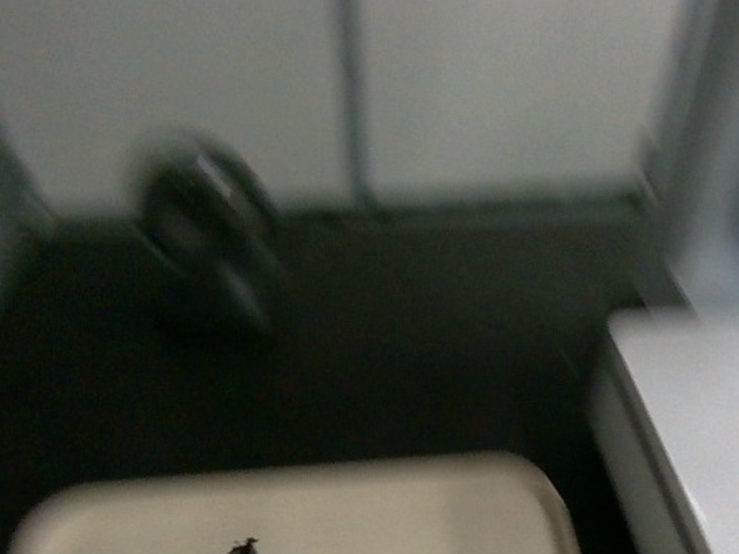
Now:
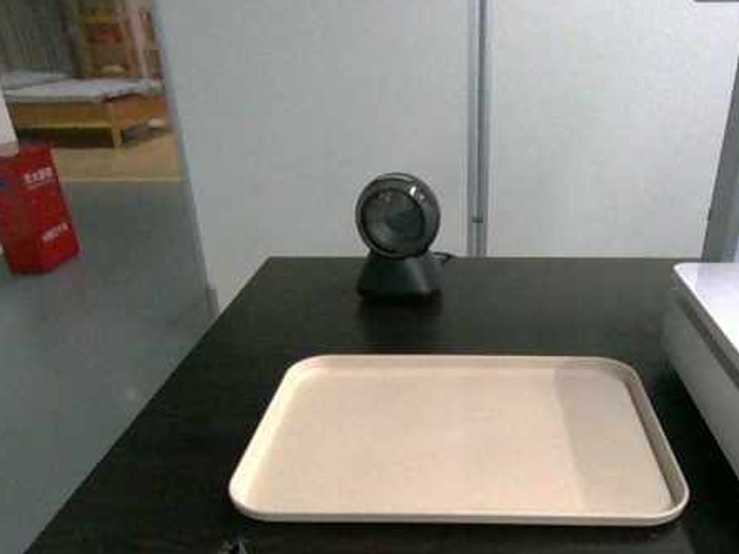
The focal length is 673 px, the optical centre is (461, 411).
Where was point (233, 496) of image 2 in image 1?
out of view
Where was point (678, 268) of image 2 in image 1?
[616, 342]
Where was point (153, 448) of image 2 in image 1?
out of view
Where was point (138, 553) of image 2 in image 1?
out of view
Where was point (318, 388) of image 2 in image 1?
out of view
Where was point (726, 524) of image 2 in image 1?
out of view
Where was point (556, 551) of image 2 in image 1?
out of view
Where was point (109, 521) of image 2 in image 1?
out of view
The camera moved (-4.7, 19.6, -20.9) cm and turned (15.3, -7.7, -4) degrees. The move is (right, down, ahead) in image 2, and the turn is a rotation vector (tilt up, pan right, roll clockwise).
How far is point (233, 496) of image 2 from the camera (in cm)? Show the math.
In image 1: out of view, so can't triangulate
Estimated depth ~ 43.4 cm
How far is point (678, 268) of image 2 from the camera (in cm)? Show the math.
In image 1: (616, 342)
Lens distortion: small
Corrected for the turn = (616, 342) rotated by (-15.3, 7.7, 4) degrees = (716, 539)
Shift in y = 539 - 268 = 271 px
Pixels from centre = 539 - 411 = 128 px
Depth = (focal length * move down - pixels from centre * move ahead) / shift = (673 * 19.6 - 128 * (-20.9)) / 271 = (13190.8 - (-2675.2)) / 271 = 15866 / 271 = 58.5 cm
